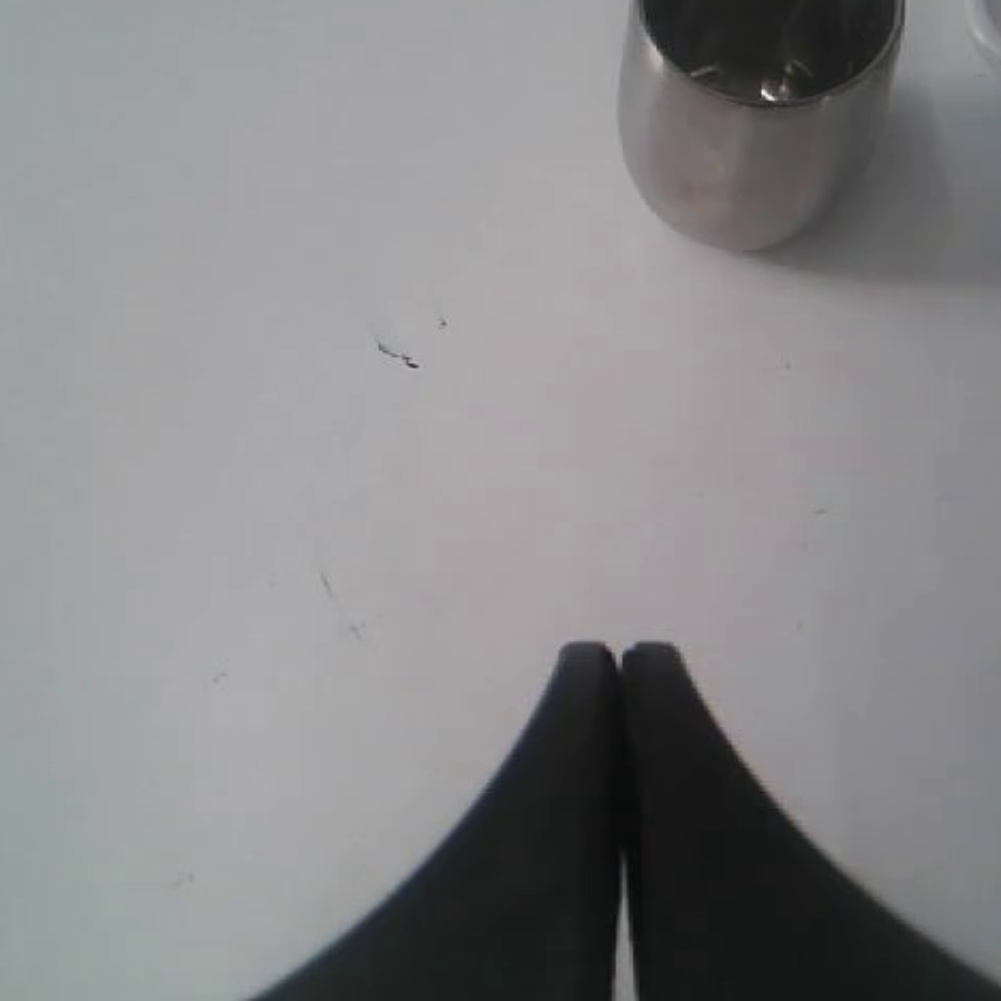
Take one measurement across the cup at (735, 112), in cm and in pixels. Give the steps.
Physical size ≈ 6.9 cm
Edge pixels: (619, 112), (884, 112)
Size in pixels = 884 - 619 = 265 px
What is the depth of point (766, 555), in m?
0.284
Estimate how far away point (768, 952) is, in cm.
6.3
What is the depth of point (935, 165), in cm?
33.4
